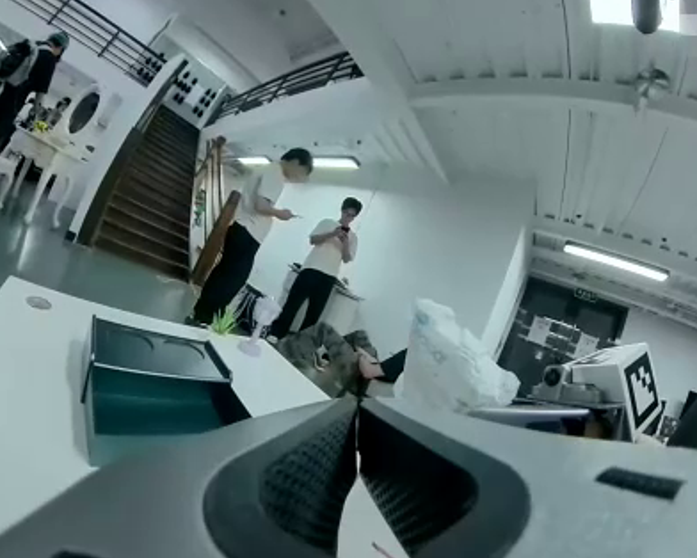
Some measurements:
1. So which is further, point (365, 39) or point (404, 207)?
point (404, 207)
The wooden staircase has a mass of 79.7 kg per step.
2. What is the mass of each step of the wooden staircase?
79.7 kg
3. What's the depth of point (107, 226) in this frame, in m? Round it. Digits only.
2.3
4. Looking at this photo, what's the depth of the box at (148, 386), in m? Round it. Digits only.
0.3
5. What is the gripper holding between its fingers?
The gripper isn't holding anything.
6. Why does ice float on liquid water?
Ice floats because it is less dense than liquid water.
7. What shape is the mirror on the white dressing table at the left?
The mirror is oval.
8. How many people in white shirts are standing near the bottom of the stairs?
Two people in white shirts are standing there.
